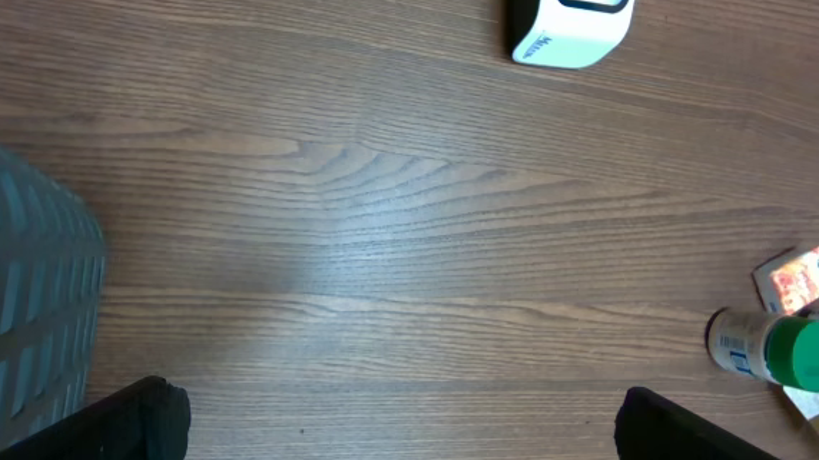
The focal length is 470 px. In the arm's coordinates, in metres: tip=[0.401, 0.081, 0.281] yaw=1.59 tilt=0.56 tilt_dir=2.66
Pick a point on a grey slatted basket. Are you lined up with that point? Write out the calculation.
Grey slatted basket: pixel (20, 254)
Spot straight below the gripper: (291, 291)
Offset right in the image ≈ -0.112 m
Offset up in the image ≈ 0.030 m
Image right, in the arm's axes = (cos(yaw), sin(yaw)) = (cos(1.59), sin(1.59)) = (-0.019, 1.000)
Image up, in the arm's axes = (-sin(yaw), cos(yaw)) = (-1.000, -0.019)
Move = offset right × image right + offset up × image up = -0.112 × (-0.019, 1.000) + 0.030 × (-1.000, -0.019) = (-0.028, -0.113) m
New position = tip + move = (0.401, 0.081) + (-0.028, -0.113) = (0.373, -0.032) m
Distance to move = √((-0.028)² + (-0.113)²) = 0.116 m
Lined up (within 0.02 m)? 0.116 ≥ 0.02, so no
